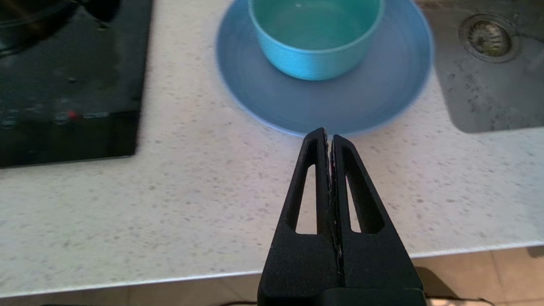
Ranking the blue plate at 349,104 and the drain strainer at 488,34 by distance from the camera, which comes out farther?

Probably the drain strainer.

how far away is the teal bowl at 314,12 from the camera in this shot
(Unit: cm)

Around 32.4 centimetres.

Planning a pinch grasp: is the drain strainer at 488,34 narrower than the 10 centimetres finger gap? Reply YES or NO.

YES

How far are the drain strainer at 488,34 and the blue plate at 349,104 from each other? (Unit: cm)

About 18.5 centimetres apart.

